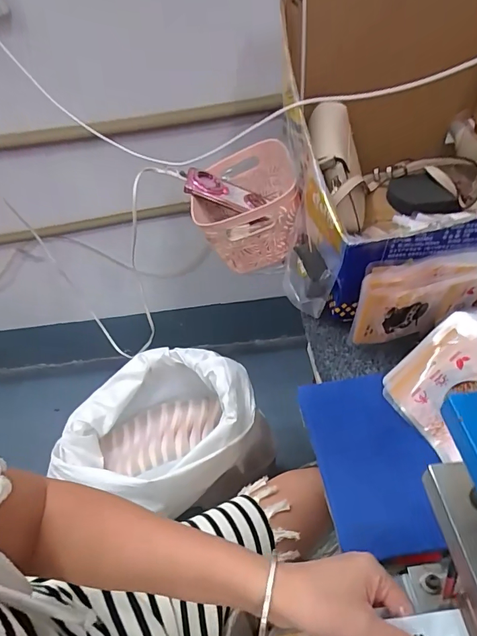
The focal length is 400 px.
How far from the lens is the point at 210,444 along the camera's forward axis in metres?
0.66

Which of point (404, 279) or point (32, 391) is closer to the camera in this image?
point (404, 279)

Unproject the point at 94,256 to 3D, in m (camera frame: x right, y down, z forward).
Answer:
(-0.401, -0.163, 1.156)

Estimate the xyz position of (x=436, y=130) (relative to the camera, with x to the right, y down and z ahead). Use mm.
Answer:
(356, -330, 785)

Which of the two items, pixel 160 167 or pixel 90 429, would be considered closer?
pixel 160 167

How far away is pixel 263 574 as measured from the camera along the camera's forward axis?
27.3 cm

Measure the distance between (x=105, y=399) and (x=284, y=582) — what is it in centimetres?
66.7

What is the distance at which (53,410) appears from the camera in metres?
1.30

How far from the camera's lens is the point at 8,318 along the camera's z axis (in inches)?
49.15

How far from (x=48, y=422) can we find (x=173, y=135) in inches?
36.67

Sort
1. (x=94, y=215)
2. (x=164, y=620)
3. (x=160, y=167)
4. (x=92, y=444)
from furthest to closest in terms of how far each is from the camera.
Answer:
(x=94, y=215) > (x=92, y=444) > (x=160, y=167) > (x=164, y=620)

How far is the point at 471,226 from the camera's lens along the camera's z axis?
47.1cm

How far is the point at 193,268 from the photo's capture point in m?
1.21

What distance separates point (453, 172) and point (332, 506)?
0.65 metres

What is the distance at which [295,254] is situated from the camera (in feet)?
1.93

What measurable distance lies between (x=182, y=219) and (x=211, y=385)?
0.49 m

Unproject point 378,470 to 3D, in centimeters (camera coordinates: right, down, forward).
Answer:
(14.4, 15.8, 40.0)

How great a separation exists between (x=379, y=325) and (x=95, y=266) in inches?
35.72

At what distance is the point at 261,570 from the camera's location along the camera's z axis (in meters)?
0.28

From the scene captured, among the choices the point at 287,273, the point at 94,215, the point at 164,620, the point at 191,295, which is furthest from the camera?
the point at 191,295

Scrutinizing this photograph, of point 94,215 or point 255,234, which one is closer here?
point 255,234

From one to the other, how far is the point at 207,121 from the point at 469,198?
0.57m

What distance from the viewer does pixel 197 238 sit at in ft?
3.72
